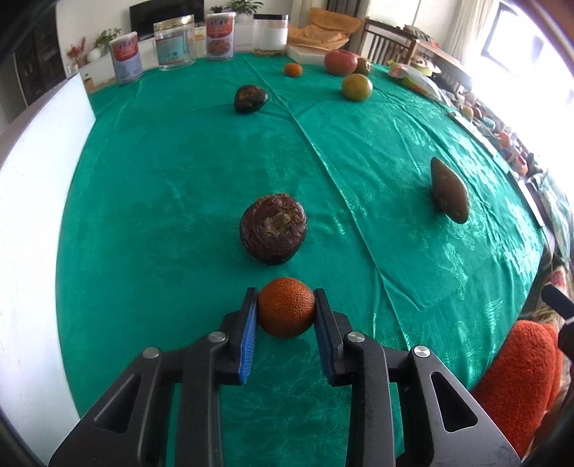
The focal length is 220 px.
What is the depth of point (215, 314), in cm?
12.3
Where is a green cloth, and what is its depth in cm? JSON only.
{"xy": [154, 263], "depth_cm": 13.3}
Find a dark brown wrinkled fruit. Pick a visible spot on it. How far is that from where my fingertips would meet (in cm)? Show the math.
Where the fingertips would meet: at (283, 295), depth ≈ 13.1 cm
Dark brown wrinkled fruit: at (273, 224), depth ≈ 13.2 cm
Ahead = object depth − fingertip depth = 13.2 − 13.1 = 0.1 cm
Right of the fingertips ≈ -0.6 cm
Down from the fingertips ≈ -4.2 cm
Total distance = √(ahead² + right² + down²) = √(0.1² + (-0.6)² + (-4.2)²) = 4.2 cm
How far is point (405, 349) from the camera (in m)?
0.120
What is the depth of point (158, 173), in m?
0.173
